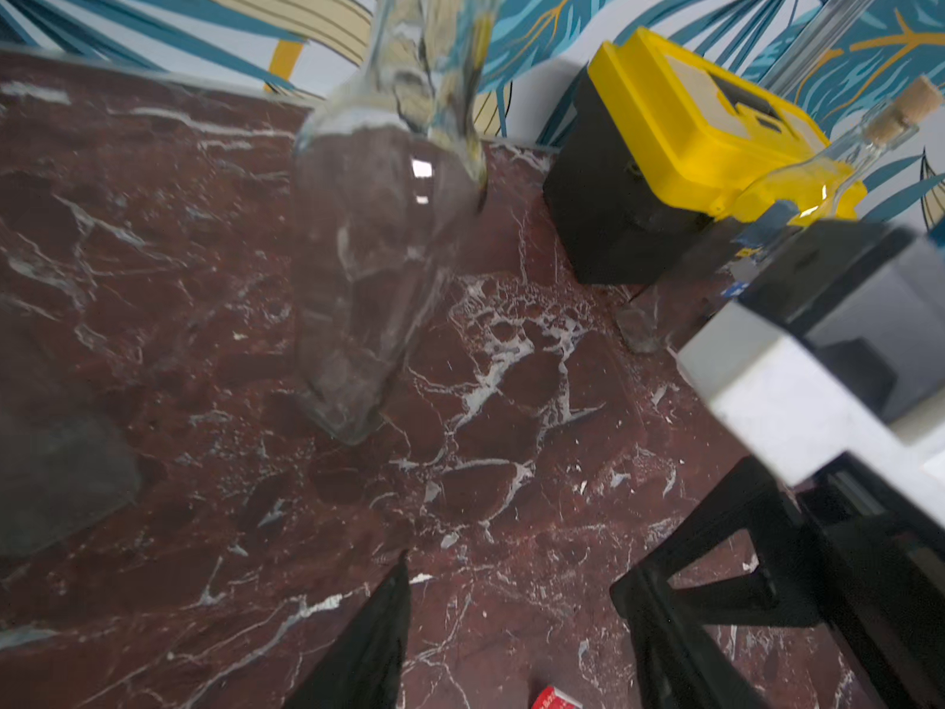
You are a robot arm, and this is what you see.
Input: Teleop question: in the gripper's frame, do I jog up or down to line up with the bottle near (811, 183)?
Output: up
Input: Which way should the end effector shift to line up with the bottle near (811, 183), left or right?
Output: right
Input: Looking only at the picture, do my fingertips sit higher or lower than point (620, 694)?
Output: higher
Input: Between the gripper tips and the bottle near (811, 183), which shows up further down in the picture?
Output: the gripper tips
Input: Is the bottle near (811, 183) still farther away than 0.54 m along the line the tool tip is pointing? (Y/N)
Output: N
